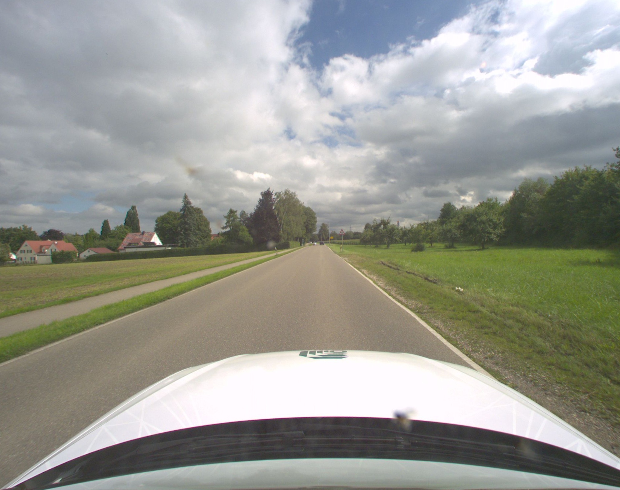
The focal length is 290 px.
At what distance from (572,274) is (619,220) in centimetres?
2853

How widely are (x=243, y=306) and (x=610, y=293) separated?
8.41m

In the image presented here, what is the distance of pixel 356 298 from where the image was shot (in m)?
7.77

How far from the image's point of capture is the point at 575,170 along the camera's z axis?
128ft

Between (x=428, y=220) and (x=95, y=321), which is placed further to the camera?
(x=428, y=220)

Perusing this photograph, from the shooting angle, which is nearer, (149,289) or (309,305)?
(309,305)

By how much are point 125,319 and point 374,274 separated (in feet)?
31.6

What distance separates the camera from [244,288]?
9.94 metres

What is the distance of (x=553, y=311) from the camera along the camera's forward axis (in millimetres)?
5347

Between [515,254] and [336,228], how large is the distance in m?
19.6

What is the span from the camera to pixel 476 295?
7239mm

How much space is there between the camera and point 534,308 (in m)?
5.75

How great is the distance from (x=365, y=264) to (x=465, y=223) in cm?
2953

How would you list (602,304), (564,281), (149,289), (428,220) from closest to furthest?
1. (602,304)
2. (564,281)
3. (149,289)
4. (428,220)

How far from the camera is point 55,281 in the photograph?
2894 centimetres

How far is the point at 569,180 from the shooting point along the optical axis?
3982 centimetres

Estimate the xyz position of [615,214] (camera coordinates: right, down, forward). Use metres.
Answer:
(30.98, -3.08, 28.54)

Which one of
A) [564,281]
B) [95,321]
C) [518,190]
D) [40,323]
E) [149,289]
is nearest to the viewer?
[95,321]

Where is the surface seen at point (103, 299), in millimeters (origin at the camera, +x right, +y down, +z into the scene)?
(-8401, 2185, 12250)

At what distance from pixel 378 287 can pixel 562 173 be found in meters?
47.7

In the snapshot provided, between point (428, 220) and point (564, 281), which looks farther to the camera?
point (428, 220)

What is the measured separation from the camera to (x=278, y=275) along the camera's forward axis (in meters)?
13.5

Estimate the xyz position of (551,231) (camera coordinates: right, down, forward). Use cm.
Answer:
(3813, -218, 4479)
